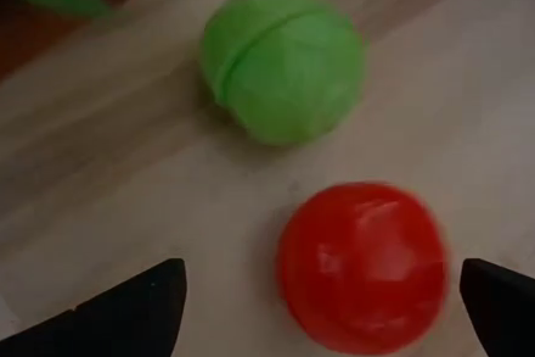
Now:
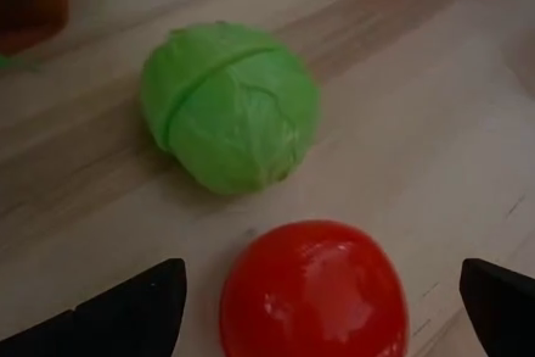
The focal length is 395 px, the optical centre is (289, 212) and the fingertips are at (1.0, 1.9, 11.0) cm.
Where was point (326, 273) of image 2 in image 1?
[373, 227]
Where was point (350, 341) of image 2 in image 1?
[393, 290]
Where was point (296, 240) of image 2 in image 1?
[346, 199]
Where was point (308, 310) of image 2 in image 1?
[357, 258]
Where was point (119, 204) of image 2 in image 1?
[180, 156]
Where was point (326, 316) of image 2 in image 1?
[372, 265]
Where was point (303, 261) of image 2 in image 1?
[352, 214]
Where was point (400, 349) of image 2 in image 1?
[438, 299]
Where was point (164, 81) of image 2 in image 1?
[223, 41]
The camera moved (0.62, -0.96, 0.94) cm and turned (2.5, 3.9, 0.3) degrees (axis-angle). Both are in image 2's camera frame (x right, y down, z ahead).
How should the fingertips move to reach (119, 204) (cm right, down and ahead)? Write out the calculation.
Match in image 1: (180, 156)
Lens distortion: small
With the camera's turn undone = (180, 156) rotated by (-2.5, -3.9, -0.3) degrees = (151, 173)
Parallax in x = 151 - 119 = 32 px
Pixels from centre = 151 - 289 = -138 px
Depth = (focal length * move right - pixels from centre * move ahead) / parallax = (395 * 0.62 - (-138) * 0.94) / 32 = (244.9 - (-129.72)) / 32 = 374.62 / 32 = 11.7 cm
Right of the camera = (x - centre x) * depth / focal length = (119 - 289) * 11.7 / 395 = -5.0 cm
Down from the camera = (y - centre y) * depth / focal length = (204 - 212) * 11.7 / 395 = -0.2 cm
From the fingertips = (right, down, depth) - fingertips = (-5.0, -0.2, 11.7) - (1.0, 1.9, 11.0) = (-6.0, -2.1, 0.7) cm
Would the fingertips close on that exact spot? no
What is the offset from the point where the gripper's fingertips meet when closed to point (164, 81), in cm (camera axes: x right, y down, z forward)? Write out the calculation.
Match in image 1: (223, 41)
Lens distortion: small
With the camera's turn undone = (223, 41) rotated by (-2.5, -3.9, -0.3) degrees = (196, 59)
Parallax in x = 196 - 164 = 32 px
Pixels from centre = 196 - 289 = -93 px
Depth = (focal length * move right - pixels from centre * move ahead) / parallax = (395 * 0.62 - (-93) * 0.94) / 32 = (244.9 - (-87.42)) / 32 = 332.32 / 32 = 10.4 cm
Right of the camera = (x - centre x) * depth / focal length = (164 - 289) * 10.4 / 395 = -3.3 cm
Down from the camera = (y - centre y) * depth / focal length = (81 - 212) * 10.4 / 395 = -3.4 cm
From the fingertips = (right, down, depth) - fingertips = (-3.3, -3.4, 10.4) - (1.0, 1.9, 11.0) = (-4.3, -5.3, -0.6) cm
Would the fingertips close on that exact spot? no
